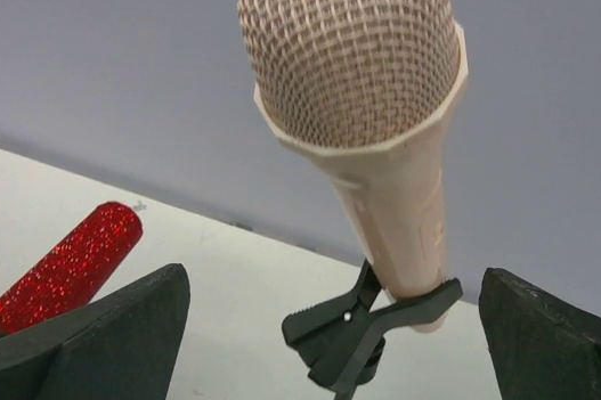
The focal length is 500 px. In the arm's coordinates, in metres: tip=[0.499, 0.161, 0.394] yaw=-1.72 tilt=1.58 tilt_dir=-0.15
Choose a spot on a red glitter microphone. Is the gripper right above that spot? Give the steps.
Red glitter microphone: pixel (61, 285)
Where the gripper would land: below the image
Offset right in the image ≈ -0.146 m
Offset up in the image ≈ 0.075 m
Image right, in the arm's axes = (cos(yaw), sin(yaw)) = (cos(-1.72), sin(-1.72)) = (-0.149, -0.989)
Image up, in the arm's axes = (-sin(yaw), cos(yaw)) = (0.989, -0.149)
Move = offset right * image right + offset up * image up = -0.146 * (-0.149, -0.989) + 0.075 * (0.989, -0.149) = (0.096, 0.133) m
Target = tip + move = (0.499, 0.161) + (0.096, 0.133) = (0.595, 0.294) m
Length of the move = sqrt(0.096^2 + 0.133^2) = 0.164 m
Lined up (within 0.02 m)? 0.164 >= 0.02, so no
